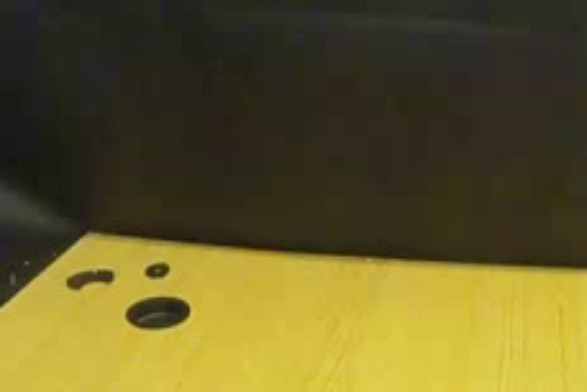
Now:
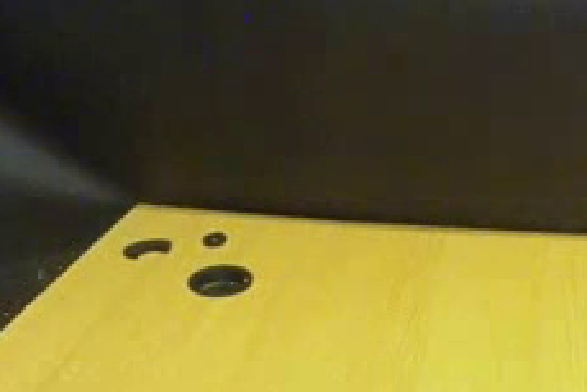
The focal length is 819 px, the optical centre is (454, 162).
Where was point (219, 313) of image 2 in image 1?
[156, 344]
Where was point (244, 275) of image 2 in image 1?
[182, 306]
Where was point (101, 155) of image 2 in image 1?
[46, 185]
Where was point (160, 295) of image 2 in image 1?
[99, 325]
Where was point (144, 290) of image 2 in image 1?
[84, 320]
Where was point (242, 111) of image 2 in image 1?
[177, 144]
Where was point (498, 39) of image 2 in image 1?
[427, 71]
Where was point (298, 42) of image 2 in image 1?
[228, 75]
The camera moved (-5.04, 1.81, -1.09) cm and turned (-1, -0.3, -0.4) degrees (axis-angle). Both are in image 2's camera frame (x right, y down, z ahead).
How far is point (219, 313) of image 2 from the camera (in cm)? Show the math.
In image 1: (156, 344)
Lens distortion: too large to triangulate
Estimated depth ≈ 59.8 cm
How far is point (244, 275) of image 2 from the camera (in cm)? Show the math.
In image 1: (182, 306)
Lens distortion: too large to triangulate
Estimated depth ≈ 65.6 cm
